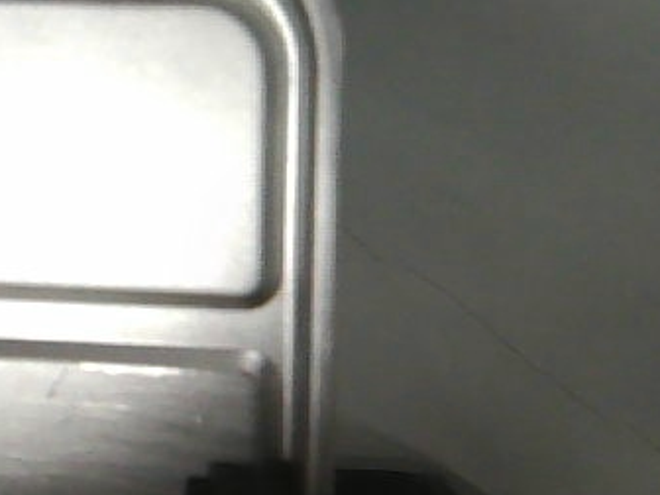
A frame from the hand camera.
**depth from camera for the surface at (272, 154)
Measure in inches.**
Roughly 4.3 in.

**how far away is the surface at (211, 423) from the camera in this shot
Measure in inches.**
Roughly 4.6 in.

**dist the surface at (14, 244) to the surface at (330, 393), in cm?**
Roughly 4.1 cm.

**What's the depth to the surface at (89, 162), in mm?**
Roughly 111 mm.

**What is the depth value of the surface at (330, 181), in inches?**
Roughly 4.2 in.

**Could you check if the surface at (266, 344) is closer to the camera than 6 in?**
Yep.

